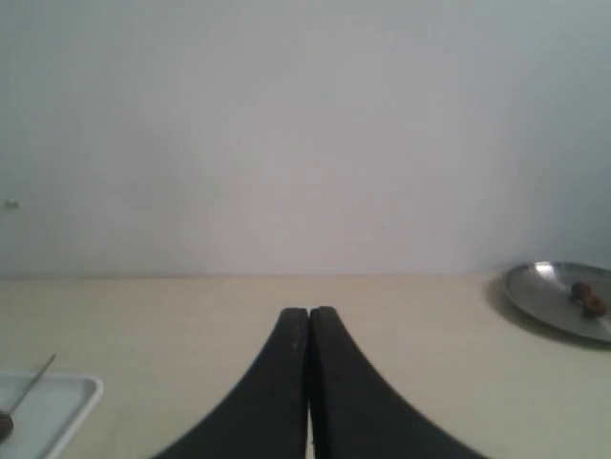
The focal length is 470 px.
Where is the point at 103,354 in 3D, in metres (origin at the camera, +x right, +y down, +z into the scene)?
(-0.223, 0.160, 0.528)

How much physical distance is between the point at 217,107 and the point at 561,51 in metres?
0.437

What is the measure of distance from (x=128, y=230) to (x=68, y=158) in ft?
0.425

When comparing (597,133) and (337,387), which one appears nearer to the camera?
(337,387)

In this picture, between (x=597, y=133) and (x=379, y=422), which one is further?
(x=597, y=133)

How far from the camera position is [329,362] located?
0.286 feet

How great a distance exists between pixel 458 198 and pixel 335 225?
177 mm

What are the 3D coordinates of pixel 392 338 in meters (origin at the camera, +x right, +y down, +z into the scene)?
(0.104, 0.149, 0.552)

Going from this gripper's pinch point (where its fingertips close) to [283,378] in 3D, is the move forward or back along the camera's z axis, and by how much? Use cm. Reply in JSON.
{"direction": "back", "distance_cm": 3.8}

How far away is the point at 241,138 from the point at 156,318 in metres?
0.260

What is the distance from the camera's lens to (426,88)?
1.981 feet

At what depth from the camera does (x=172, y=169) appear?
25.97 inches

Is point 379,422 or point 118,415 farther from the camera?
point 118,415

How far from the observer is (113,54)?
0.601m

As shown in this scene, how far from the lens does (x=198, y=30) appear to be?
59.0 cm

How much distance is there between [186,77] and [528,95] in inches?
17.22

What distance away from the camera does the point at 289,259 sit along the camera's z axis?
71.3 centimetres

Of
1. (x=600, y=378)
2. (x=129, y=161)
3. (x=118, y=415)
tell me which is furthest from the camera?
(x=129, y=161)

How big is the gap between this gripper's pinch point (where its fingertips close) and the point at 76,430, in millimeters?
393

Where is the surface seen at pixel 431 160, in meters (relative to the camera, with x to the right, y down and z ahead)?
(0.172, -0.068, 0.640)

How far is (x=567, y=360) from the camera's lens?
511mm

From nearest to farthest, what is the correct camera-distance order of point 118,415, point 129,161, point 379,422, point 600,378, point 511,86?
1. point 379,422
2. point 118,415
3. point 600,378
4. point 511,86
5. point 129,161

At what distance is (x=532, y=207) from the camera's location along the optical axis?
0.664 m

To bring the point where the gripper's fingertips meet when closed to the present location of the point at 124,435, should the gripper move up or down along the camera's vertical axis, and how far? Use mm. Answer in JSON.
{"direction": "down", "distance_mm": 162}

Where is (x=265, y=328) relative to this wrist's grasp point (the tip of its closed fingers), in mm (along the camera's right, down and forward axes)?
(-48, 111, 457)

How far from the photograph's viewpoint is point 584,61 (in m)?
0.585

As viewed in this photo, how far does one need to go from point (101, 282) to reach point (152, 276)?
0.234ft
